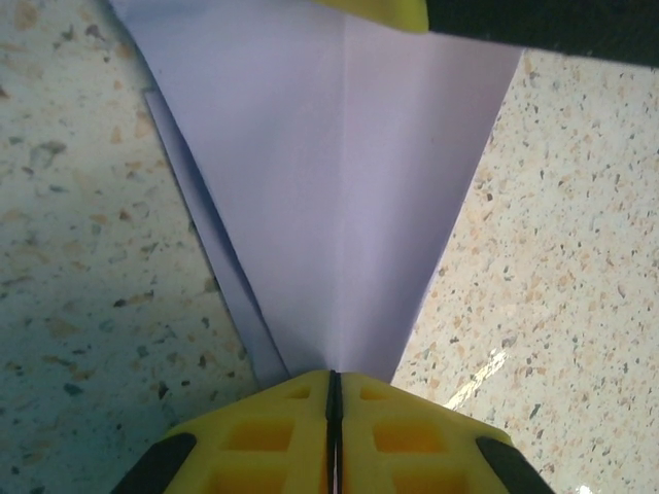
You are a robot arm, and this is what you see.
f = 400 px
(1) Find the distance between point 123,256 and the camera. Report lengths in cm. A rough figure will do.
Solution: roughly 7 cm
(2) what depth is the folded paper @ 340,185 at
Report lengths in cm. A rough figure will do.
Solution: roughly 9 cm
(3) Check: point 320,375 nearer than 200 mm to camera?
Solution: yes
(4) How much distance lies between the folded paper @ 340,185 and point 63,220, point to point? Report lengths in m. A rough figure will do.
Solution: roughly 0.06 m
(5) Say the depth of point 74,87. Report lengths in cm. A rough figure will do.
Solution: roughly 7 cm
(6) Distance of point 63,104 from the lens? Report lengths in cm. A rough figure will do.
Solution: roughly 7 cm
